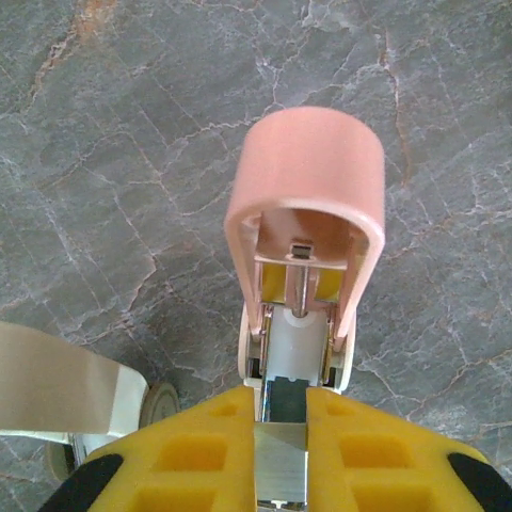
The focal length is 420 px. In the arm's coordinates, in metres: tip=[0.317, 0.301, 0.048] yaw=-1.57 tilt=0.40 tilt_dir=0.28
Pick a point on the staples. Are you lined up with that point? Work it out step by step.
Staples: at (282, 460)
Spot straight below the gripper: (289, 394)
Gap right in the picture ≈ -0.001 m
Gap up in the picture ≈ -0.013 m
Picture right, in the arm's axes = (cos(yaw), sin(yaw)) = (cos(-1.57), sin(-1.57)) = (0.001, -1.000)
Picture up, in the arm's axes = (-sin(yaw), cos(yaw)) = (1.000, 0.001)
Move = gap right × picture right + gap up × picture up = -0.001 × (0.001, -1.000) + (-0.013) × (1.000, 0.001) = (-0.013, 0.001) m
Target = tip + move = (0.317, 0.301) + (-0.013, 0.001) = (0.304, 0.302) m
Distance to move = √((-0.013)² + 0.001²) = 0.013 m
Lined up (within 0.02 m)? 0.013 < 0.02, so yes
